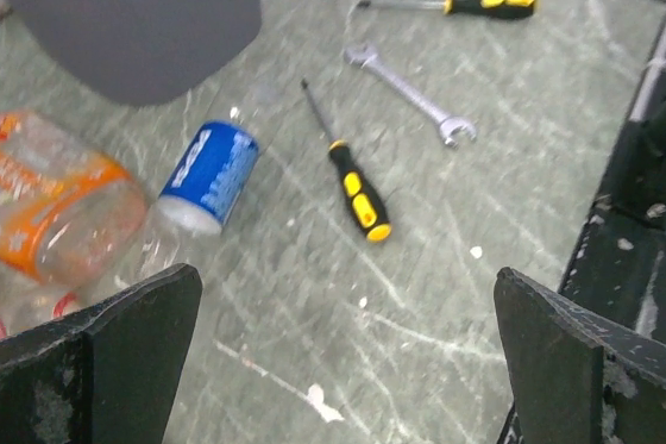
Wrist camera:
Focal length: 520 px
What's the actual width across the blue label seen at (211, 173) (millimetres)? 51 millimetres.
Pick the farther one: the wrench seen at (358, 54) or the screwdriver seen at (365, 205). The wrench.
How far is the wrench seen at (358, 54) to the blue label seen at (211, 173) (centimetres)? 23.0 centimetres.
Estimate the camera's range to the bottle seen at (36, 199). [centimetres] 36.5 centimetres.
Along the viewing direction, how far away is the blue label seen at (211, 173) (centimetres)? 40.0 centimetres.
